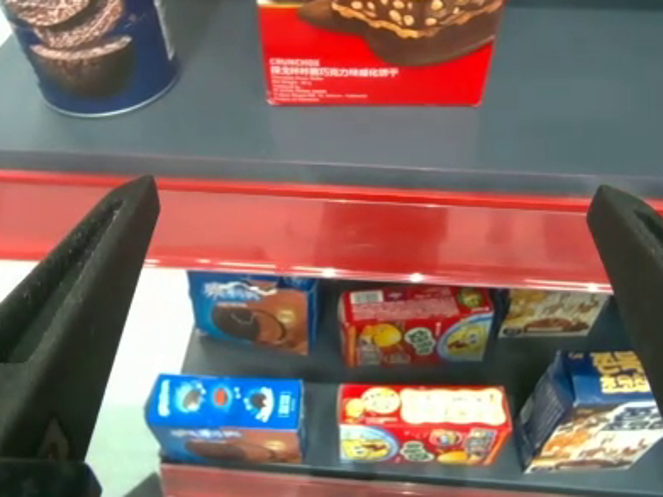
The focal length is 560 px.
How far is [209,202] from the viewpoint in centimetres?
22.8

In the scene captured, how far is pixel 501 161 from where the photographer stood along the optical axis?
0.22 meters

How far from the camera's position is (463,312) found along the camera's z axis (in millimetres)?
531

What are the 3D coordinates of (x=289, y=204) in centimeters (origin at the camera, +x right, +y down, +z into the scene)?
(-1.7, -1.8, 22.6)

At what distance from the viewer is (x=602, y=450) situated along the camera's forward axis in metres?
0.48

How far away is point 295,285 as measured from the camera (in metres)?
0.55

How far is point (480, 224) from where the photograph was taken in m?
0.22

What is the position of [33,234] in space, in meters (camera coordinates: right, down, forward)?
(-0.132, -0.006, 0.242)

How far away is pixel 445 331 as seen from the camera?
0.55 m

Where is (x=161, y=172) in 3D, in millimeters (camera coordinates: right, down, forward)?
(-72, -32, 233)

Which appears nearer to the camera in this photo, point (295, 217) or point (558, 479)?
point (295, 217)

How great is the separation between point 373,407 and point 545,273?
292 mm

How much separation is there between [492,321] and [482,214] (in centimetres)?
34.4

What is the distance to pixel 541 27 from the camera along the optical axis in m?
0.28

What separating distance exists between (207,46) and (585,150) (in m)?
0.19

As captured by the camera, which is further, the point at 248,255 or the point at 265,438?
the point at 265,438

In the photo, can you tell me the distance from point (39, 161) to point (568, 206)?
22.1 cm

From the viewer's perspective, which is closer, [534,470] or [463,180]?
[463,180]

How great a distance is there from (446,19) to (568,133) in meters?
0.07

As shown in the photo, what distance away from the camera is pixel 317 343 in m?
0.61
